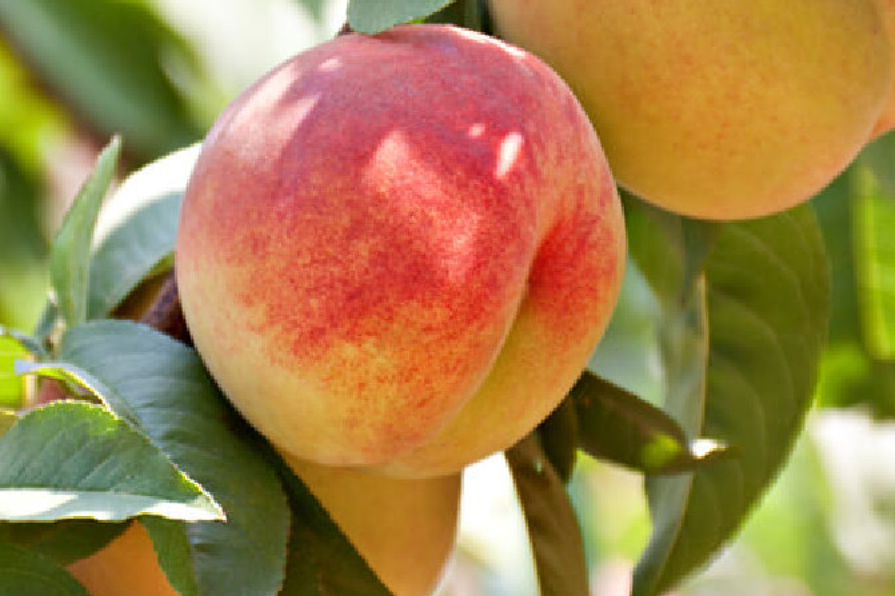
<question>Please determine how far apart the green leaf at column 732, row 379 and the peach at column 400, row 250 are. Give it in mm. Roughly is fine.</question>
<answer>~121 mm.</answer>
<question>between the green leaf at column 732, row 379 and the peach at column 400, row 250 which is further from camera</question>
<answer>The green leaf.</answer>
<question>Estimate the camera's range to point column 824, row 44. Give it in mm. Roughly is fine.</question>
<answer>~375 mm.</answer>
